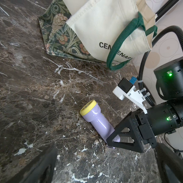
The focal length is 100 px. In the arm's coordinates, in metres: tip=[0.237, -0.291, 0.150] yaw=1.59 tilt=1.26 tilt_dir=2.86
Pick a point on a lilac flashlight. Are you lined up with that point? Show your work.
Lilac flashlight: pixel (96, 120)
Where the gripper would land if lowered straight down: (50, 163)
Offset right in the picture ~ 0.067 m
Offset up in the picture ~ 0.080 m
Picture right, in the arm's axes = (cos(yaw), sin(yaw)) = (cos(1.59), sin(1.59)) = (-0.019, 1.000)
Picture up, in the arm's axes = (-sin(yaw), cos(yaw)) = (-1.000, -0.019)
Move = offset right * picture right + offset up * picture up = 0.067 * (-0.019, 1.000) + 0.080 * (-1.000, -0.019) = (-0.081, 0.065) m
Goal = tip + move = (0.237, -0.291) + (-0.081, 0.065) = (0.156, -0.226) m
Length of the move = sqrt((-0.081)**2 + 0.065**2) = 0.104 m
Lined up (within 0.02 m)? 0.104 >= 0.02, so no
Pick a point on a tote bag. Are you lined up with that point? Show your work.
Tote bag: pixel (103, 23)
Where the gripper would land if lowered straight down: (50, 163)
Offset right in the picture ~ -0.015 m (measured parallel to the ground, though from here the point appears right of the landing spot)
Offset up in the picture ~ 0.229 m
Picture right, in the arm's axes = (cos(yaw), sin(yaw)) = (cos(1.59), sin(1.59)) = (-0.019, 1.000)
Picture up, in the arm's axes = (-sin(yaw), cos(yaw)) = (-1.000, -0.019)
Move = offset right * picture right + offset up * picture up = -0.015 * (-0.019, 1.000) + 0.229 * (-1.000, -0.019) = (-0.229, -0.019) m
Goal = tip + move = (0.237, -0.291) + (-0.229, -0.019) = (0.008, -0.310) m
Length of the move = sqrt((-0.229)**2 + (-0.019)**2) = 0.230 m
Lined up (within 0.02 m)? 0.230 >= 0.02, so no
